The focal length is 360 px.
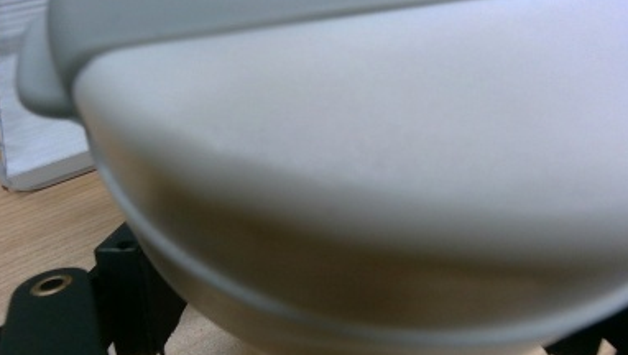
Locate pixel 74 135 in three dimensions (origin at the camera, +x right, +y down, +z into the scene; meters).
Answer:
(-0.104, -0.018, 0.150)

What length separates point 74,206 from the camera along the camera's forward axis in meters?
0.149

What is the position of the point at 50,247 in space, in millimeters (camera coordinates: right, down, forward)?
(-105, 28, 138)

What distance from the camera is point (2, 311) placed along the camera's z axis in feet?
0.403

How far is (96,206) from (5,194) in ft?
0.133

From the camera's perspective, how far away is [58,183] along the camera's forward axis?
0.506 feet

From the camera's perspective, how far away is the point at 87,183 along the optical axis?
6.13 inches

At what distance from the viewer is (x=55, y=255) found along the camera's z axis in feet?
0.445

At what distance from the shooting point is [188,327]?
124 mm

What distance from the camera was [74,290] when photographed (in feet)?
0.213

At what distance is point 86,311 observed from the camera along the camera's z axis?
2.36 inches

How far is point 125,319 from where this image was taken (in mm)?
73

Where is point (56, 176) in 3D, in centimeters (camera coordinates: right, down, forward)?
(-11.0, 0.0, 14.8)
